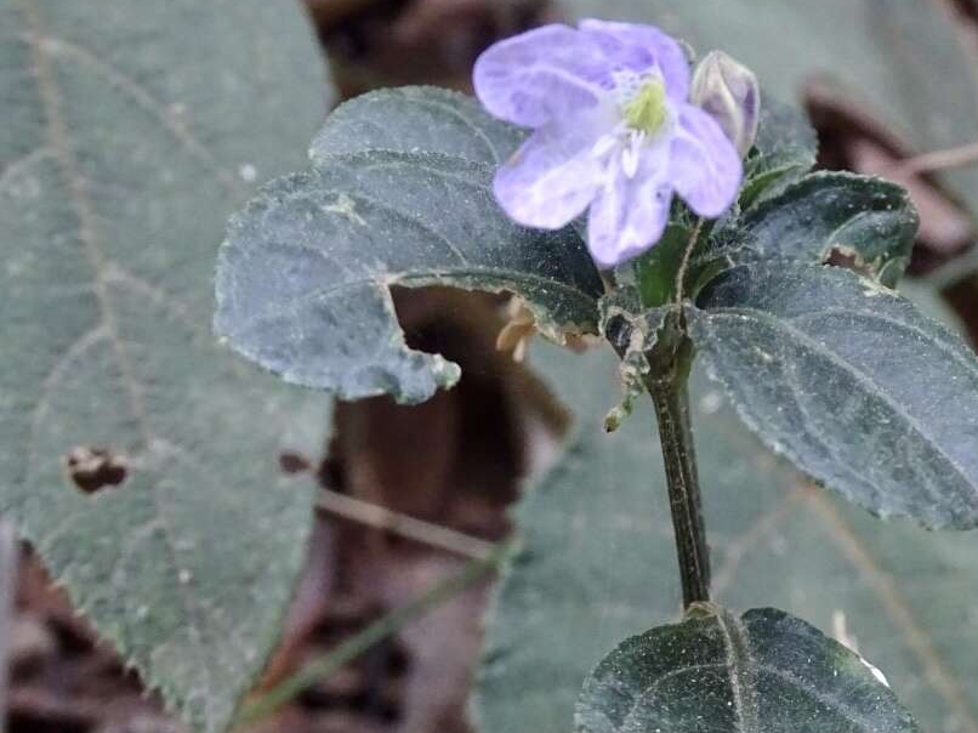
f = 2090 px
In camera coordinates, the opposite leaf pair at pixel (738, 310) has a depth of 135 mm.
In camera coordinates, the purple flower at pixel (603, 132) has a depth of 138 mm.
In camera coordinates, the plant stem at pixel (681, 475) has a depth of 140 mm.
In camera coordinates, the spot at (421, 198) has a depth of 134 mm.
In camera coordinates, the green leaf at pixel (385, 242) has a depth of 130 mm.
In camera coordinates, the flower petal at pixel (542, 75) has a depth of 137 mm.
